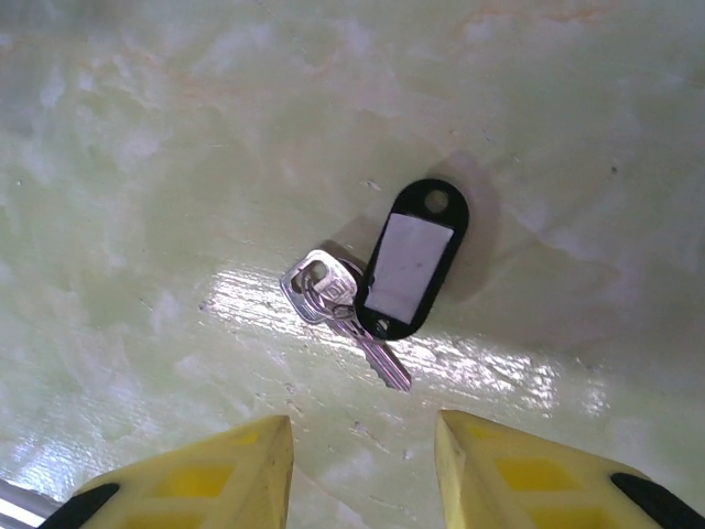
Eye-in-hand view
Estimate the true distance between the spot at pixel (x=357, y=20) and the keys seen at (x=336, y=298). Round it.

That's roughly 8 cm.

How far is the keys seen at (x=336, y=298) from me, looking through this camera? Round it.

Looks like 14 cm.

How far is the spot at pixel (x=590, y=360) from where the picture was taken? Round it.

It's roughly 12 cm from the lens.

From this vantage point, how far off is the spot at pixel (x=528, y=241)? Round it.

The depth is 12 cm.

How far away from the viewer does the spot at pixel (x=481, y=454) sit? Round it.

Roughly 7 cm.

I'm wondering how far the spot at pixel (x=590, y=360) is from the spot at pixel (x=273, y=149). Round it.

Roughly 11 cm.

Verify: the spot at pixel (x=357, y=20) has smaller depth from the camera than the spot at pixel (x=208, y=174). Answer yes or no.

yes

